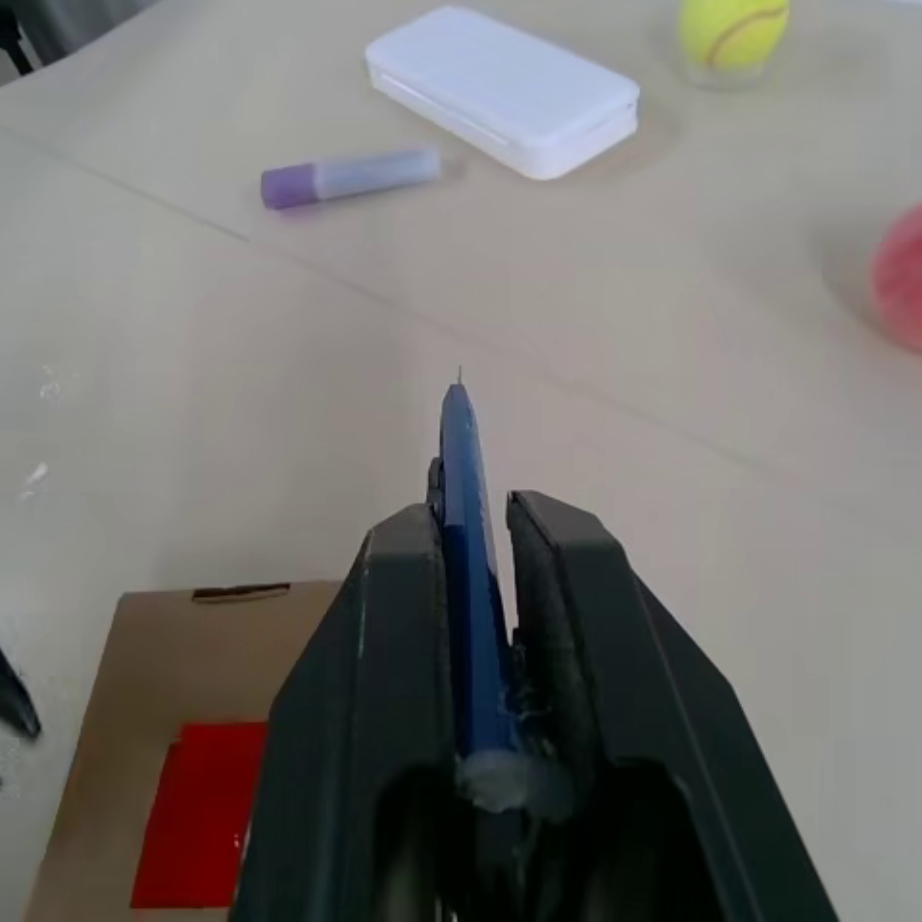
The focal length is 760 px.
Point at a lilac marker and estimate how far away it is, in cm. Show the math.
Location: (306, 183)
Edge pixels: (261, 191), (438, 159)
Size in the image = √((438 − 261)² + (191 − 159)²) = 180 px
Actual size ≈ 10.9 cm
Distance from the camera = focal length × actual size ÷ size in the image = 760 × 10.9 ÷ 180 = 46.0 cm
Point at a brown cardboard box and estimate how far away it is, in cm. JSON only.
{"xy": [166, 634], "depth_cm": 24.3}
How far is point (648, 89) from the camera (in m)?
0.479
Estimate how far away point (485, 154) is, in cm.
46.9
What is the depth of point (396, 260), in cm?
42.1
